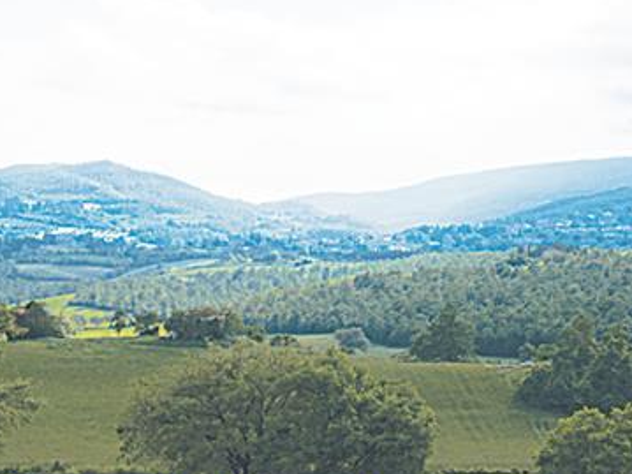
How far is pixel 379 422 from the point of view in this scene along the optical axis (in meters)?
50.9

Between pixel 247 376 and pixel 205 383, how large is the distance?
2.31m

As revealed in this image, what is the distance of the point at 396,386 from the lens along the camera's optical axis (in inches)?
2126

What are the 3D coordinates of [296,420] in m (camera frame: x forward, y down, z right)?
(50.81, 9.70, -1.00)

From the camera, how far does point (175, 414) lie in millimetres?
52024

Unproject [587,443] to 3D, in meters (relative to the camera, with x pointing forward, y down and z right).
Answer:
(48.82, 10.62, 13.96)

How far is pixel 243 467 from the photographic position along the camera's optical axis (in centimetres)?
5154

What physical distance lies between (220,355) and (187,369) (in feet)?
8.05

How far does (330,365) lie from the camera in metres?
54.0

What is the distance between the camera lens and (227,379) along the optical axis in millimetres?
52645

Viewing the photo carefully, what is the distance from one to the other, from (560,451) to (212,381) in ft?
61.9

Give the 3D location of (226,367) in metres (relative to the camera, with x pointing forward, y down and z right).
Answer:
(53.32, 7.23, -4.93)

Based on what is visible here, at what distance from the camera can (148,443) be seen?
52.4 meters

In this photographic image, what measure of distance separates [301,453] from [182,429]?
6.63 meters

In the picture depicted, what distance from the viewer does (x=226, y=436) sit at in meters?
51.3

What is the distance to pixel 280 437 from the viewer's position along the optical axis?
5107 centimetres
